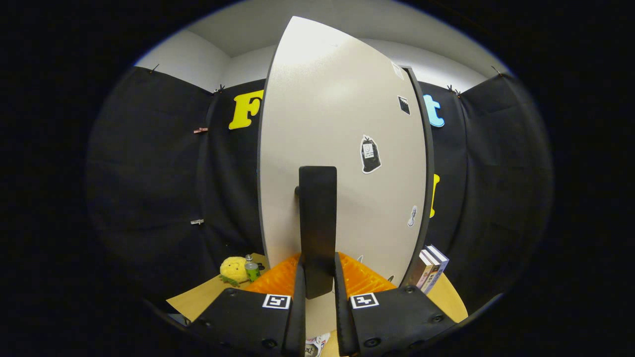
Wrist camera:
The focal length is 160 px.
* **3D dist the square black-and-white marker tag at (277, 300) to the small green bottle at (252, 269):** 24.2 inches.
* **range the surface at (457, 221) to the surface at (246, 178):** 51.0 inches.
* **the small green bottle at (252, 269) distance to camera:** 20.5 inches.
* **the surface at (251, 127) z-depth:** 31.7 inches.
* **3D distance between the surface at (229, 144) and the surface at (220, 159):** 4.9 inches.
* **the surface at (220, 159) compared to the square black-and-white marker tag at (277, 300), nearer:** The square black-and-white marker tag at (277, 300).
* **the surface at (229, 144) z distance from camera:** 32.6 inches.
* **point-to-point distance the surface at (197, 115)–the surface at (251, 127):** 17.9 inches.
